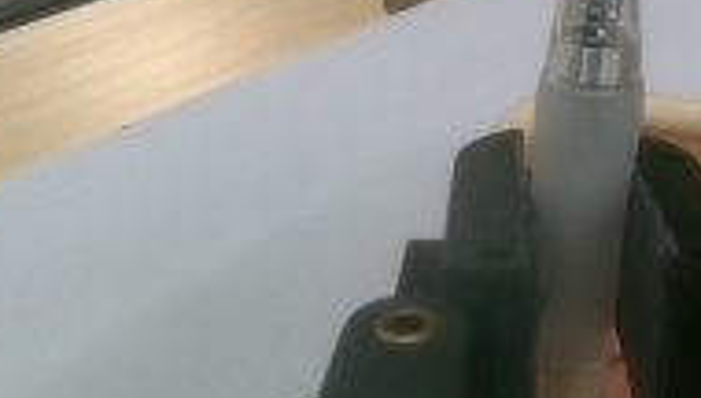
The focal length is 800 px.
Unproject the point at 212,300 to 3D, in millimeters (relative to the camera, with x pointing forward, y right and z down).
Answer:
(239, -38, 28)

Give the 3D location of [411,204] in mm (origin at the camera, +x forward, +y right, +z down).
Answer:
(260, 20, 2)

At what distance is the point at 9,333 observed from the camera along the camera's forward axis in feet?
0.773

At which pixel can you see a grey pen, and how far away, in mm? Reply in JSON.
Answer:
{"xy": [584, 171], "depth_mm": 88}

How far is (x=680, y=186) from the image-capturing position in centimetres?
8.7

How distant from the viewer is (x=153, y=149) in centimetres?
27.9

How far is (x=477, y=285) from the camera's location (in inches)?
3.03

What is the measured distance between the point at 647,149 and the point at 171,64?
0.272m

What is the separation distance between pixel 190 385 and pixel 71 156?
97 mm

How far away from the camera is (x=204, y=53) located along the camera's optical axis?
1.137 feet

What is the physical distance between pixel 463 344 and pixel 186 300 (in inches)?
7.06

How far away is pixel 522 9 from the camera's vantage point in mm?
327

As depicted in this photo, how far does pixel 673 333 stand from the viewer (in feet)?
0.244

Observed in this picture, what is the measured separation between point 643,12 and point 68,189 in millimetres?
232

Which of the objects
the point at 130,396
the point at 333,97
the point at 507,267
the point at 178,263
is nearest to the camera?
the point at 507,267

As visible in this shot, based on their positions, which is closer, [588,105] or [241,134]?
[588,105]

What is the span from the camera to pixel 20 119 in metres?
0.322

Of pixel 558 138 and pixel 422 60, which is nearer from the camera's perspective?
pixel 558 138
